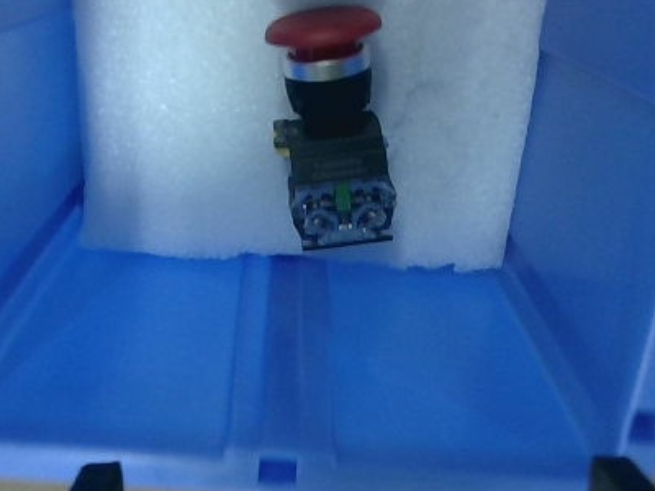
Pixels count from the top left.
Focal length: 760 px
The red button at pixel (316,35), length end to end (cm)?
Probably 3.4 cm.
